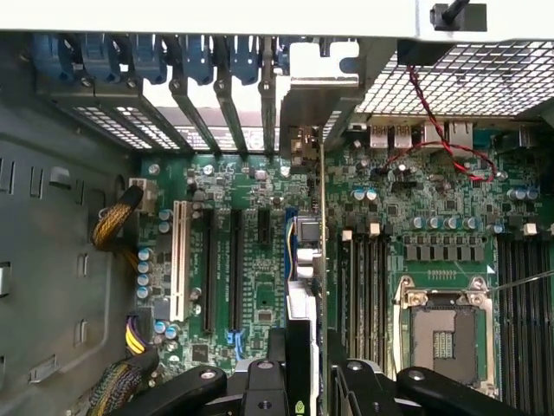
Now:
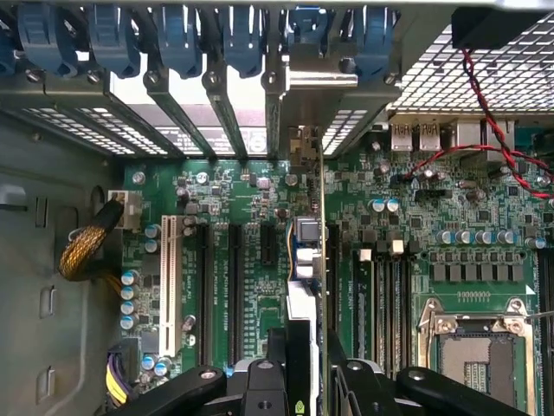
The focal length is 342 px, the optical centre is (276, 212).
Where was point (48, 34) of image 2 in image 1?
[102, 52]
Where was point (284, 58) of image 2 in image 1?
[275, 70]
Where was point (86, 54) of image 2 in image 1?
[126, 66]
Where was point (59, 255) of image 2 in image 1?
[92, 227]
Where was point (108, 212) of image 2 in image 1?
[132, 194]
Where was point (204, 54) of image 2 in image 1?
[215, 67]
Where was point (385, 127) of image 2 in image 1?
[364, 128]
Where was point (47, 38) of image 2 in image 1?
[101, 55]
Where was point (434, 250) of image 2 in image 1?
[407, 234]
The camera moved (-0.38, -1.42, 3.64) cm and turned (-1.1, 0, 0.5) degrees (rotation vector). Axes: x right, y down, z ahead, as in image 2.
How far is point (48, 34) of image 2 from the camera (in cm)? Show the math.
Match in image 1: (102, 52)
Lens distortion: small
With the camera's turn undone = (102, 52) rotated by (1.1, 0, -0.5) degrees = (99, 45)
Disparity in x = 99 − 48 = 51 px
Pixels from centre = 99 − 276 = -177 px
Depth = (focal length × move right − pixels from centre × move ahead) / disparity = (342 × (-0.38) − (-177) × 3.64) / 51 = (-129.96 − (-644.28)) / 51 = 514.32 / 51 = 10.1 cm
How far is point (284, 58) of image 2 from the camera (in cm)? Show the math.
Match in image 1: (275, 70)
Lens distortion: small
With the camera's turn undone = (275, 70) rotated by (1.1, 0, -0.5) degrees = (274, 62)
Disparity in x = 274 − 284 = -10 px
Pixels from centre = 274 − 276 = -2 px
Depth = (focal length × move right − pixels from centre × move ahead) / disparity = (342 × (-0.38) − (-2) × 3.64) / (-10) = (-129.96 − (-7.28)) / (-10) = -122.68 / (-10) = 12.3 cm
